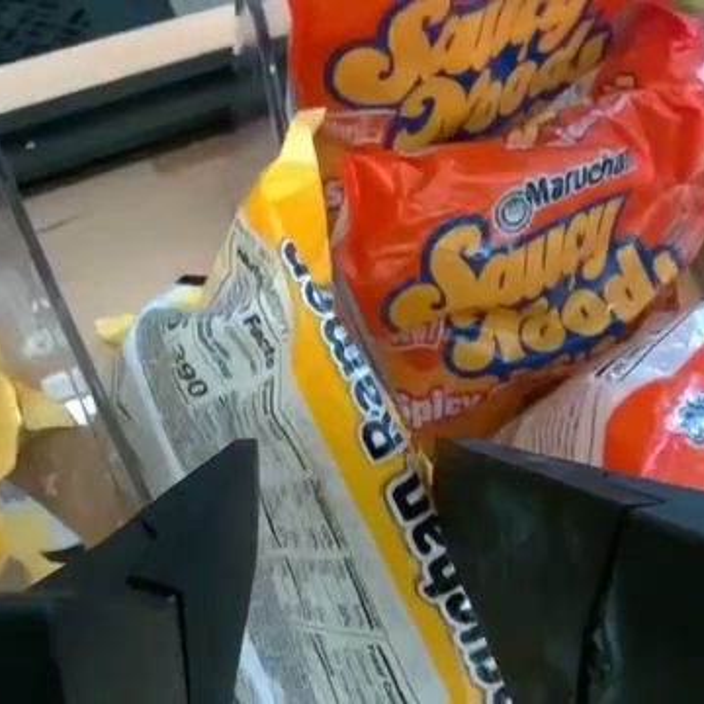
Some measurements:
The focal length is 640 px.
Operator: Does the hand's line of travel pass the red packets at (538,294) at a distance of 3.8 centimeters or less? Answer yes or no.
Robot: no
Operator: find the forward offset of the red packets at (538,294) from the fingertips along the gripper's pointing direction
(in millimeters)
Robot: 71 millimeters
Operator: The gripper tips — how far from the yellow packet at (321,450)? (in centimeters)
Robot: 0.5 centimeters
